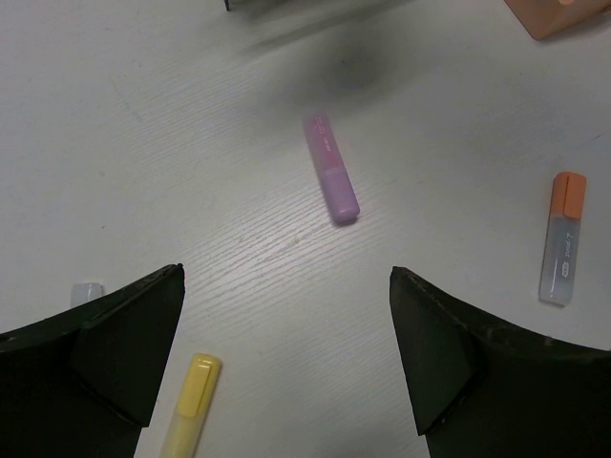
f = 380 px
Seen from the camera, does reaching the yellow highlighter at <202, 374> from its left put the hand between the purple highlighter at <336, 185> and the yellow highlighter at <202, 374>?
No
Which side of the purple highlighter at <336, 185>, right or left in the image, would need padding to protect it from a sideways knock against the yellow highlighter at <202, 374>?
Left
Viewed upside down, would the yellow highlighter at <202, 374> look higher in the photo than the purple highlighter at <336, 185>?
Yes
